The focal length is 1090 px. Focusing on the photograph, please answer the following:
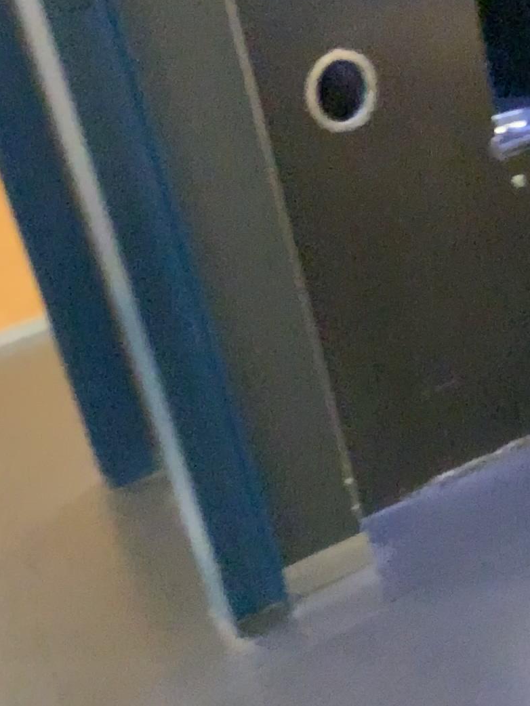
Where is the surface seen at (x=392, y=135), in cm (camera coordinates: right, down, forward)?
(32, -55, 276)

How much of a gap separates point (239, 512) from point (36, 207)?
1300 mm

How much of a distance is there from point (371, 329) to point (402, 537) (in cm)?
54

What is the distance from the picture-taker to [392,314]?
2.86 meters

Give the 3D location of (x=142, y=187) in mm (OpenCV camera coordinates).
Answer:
(-257, -350, 2306)

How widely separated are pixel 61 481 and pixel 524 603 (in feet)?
6.09

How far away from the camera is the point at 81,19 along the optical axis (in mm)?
2178

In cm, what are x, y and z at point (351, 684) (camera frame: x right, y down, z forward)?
(18, 70, 228)

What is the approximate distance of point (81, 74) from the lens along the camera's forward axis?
7.22 feet

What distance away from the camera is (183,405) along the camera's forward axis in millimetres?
2446

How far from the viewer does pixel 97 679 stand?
2.53 meters

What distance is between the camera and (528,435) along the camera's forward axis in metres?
3.10

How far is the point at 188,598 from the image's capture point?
2791mm

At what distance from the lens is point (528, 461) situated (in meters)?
2.99

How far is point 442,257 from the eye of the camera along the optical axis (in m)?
2.89
